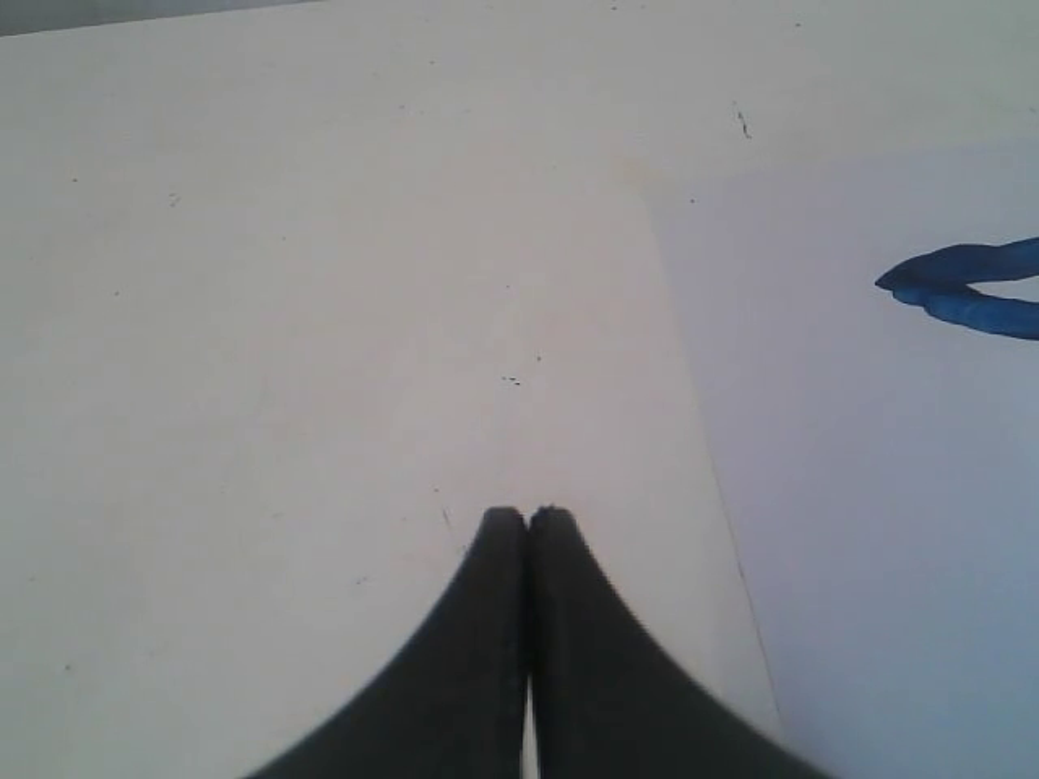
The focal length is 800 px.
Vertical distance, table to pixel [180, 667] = 0 mm
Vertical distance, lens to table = 226 mm
